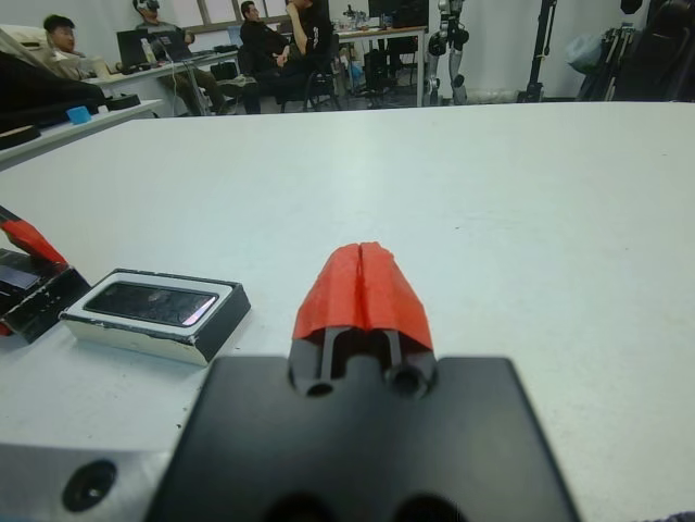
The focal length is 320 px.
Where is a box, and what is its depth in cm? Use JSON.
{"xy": [163, 331], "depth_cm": 17.5}
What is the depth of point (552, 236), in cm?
24.3
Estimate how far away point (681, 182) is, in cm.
29.1
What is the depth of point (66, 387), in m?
0.18
